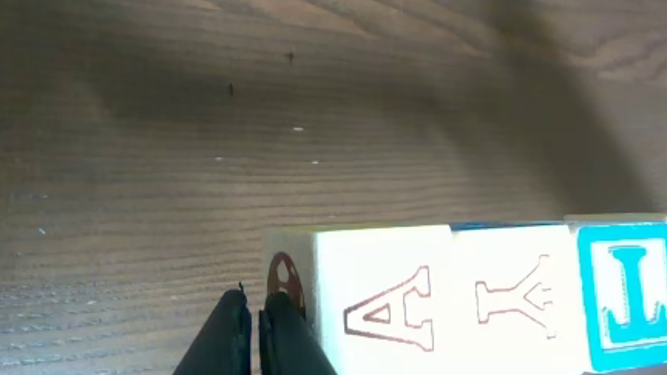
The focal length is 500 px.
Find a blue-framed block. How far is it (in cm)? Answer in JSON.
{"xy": [633, 315], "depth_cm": 11.6}
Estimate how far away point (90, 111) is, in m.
0.19
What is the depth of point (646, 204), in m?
0.41
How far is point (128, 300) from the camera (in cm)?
18.6
